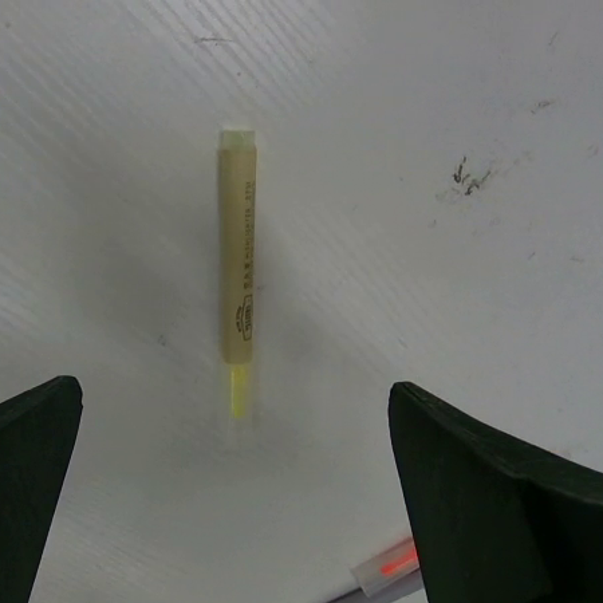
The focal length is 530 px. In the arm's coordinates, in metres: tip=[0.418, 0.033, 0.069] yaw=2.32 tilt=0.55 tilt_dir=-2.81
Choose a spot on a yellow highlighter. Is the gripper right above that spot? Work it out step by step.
Yellow highlighter: at (239, 268)
Going straight down, the gripper lands at: (203, 325)
Offset right in the image ≈ 0.013 m
Offset up in the image ≈ 0.022 m
Image right, in the arm's axes = (cos(yaw), sin(yaw)) = (cos(2.32), sin(2.32)) = (-0.681, 0.732)
Image up, in the arm's axes = (-sin(yaw), cos(yaw)) = (-0.732, -0.681)
Move = offset right × image right + offset up × image up = 0.013 × (-0.681, 0.732) + 0.022 × (-0.732, -0.681) = (-0.025, -0.005) m
Goal = tip + move = (0.418, 0.033) + (-0.025, -0.005) = (0.393, 0.028) m
Length of the move = √((-0.025)² + (-0.005)²) = 0.025 m
Lined up (within 0.02 m)? 0.025 ≥ 0.02, so no
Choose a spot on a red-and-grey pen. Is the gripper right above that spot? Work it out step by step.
Red-and-grey pen: at (363, 598)
Going straight down, the gripper lands at: (203, 325)
Offset right in the image ≈ 0.079 m
Offset up in the image ≈ -0.156 m
Image right, in the arm's axes = (cos(yaw), sin(yaw)) = (cos(2.32), sin(2.32)) = (-0.681, 0.732)
Image up, in the arm's axes = (-sin(yaw), cos(yaw)) = (-0.732, -0.681)
Move = offset right × image right + offset up × image up = 0.079 × (-0.681, 0.732) + (-0.156) × (-0.732, -0.681) = (0.060, 0.164) m
Goal = tip + move = (0.418, 0.033) + (0.060, 0.164) = (0.478, 0.197) m
Length of the move = √(0.060² + 0.164²) = 0.175 m
Lined up (within 0.02 m)? 0.175 ≥ 0.02, so no
